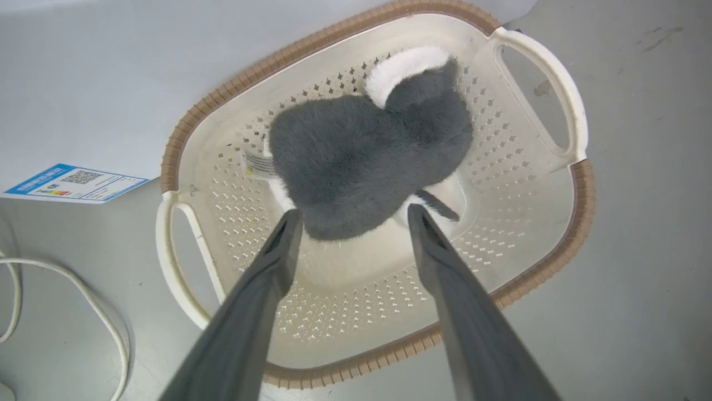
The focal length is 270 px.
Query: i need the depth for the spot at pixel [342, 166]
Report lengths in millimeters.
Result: About 226 mm
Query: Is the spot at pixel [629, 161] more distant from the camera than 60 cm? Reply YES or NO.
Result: NO
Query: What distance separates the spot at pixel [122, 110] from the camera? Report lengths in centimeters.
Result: About 21.0 cm
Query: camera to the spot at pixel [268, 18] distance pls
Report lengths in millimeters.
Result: About 186 mm
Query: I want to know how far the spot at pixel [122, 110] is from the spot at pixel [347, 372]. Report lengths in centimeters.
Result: About 26.1 cm
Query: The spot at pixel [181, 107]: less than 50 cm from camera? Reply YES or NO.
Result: YES
